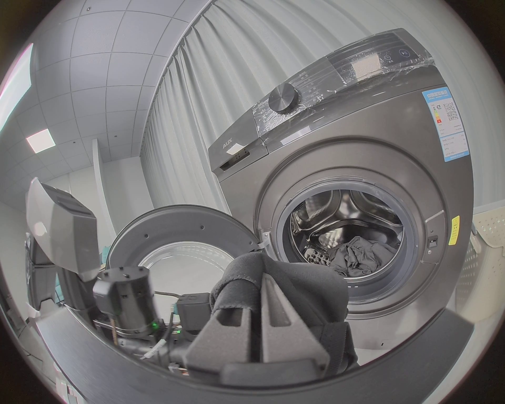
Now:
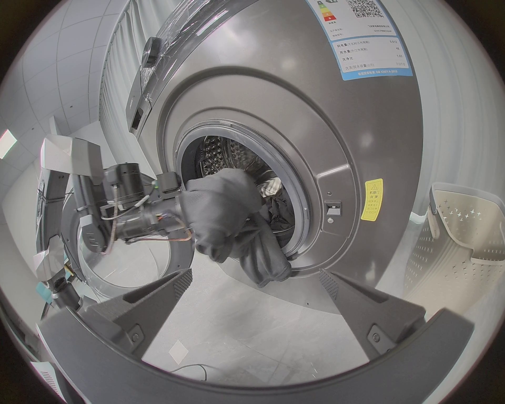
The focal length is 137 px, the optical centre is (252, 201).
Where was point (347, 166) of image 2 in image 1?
[443, 211]
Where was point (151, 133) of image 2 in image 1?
[255, 177]
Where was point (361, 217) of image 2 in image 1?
[448, 243]
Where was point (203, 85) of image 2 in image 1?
[350, 147]
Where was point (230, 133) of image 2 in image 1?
[371, 189]
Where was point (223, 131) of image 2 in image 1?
[364, 187]
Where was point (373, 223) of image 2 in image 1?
[454, 245]
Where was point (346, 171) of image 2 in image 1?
[442, 214]
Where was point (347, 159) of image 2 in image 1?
[443, 206]
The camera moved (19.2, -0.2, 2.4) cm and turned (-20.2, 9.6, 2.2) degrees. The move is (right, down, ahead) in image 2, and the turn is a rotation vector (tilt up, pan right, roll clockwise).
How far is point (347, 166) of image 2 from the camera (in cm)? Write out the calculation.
Match in image 1: (443, 211)
Lens distortion: too large to triangulate
Depth ≈ 12.0 cm
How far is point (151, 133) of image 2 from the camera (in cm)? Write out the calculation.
Match in image 1: (255, 177)
Lens distortion: too large to triangulate
Depth ≈ 26.2 cm
